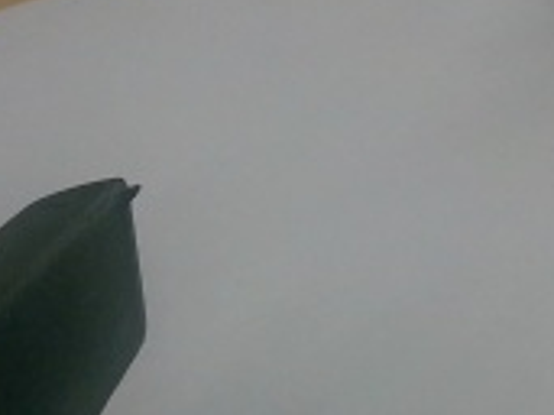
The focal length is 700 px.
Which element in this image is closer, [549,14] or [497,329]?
[497,329]

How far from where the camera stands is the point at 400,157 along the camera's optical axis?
0.319 metres

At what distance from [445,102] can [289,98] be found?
7.8 centimetres

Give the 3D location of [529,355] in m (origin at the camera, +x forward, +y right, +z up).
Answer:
(0.243, 0.092, -0.053)

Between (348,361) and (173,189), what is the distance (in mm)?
109

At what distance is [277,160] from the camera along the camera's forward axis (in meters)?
0.317

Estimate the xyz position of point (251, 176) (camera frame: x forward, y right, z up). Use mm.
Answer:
(309, -10, 13)

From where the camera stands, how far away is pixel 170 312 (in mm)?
258

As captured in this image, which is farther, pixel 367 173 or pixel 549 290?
pixel 367 173

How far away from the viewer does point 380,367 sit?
9.45 inches

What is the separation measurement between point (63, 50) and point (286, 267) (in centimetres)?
18.1

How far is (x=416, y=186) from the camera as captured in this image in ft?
1.002

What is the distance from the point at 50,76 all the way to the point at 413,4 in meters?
0.206

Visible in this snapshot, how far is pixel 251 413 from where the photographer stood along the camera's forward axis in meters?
0.229

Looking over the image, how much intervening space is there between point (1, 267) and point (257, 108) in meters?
0.272

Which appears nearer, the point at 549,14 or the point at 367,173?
the point at 367,173

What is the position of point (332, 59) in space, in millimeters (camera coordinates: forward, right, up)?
(375, 31, 78)

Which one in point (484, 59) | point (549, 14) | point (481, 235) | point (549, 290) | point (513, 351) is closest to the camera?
point (513, 351)

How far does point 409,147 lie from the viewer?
0.324m

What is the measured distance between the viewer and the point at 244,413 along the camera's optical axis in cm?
22.9

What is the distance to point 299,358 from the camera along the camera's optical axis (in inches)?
9.58

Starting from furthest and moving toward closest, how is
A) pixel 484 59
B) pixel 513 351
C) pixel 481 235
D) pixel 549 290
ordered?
pixel 484 59, pixel 481 235, pixel 549 290, pixel 513 351

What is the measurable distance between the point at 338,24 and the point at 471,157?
125mm
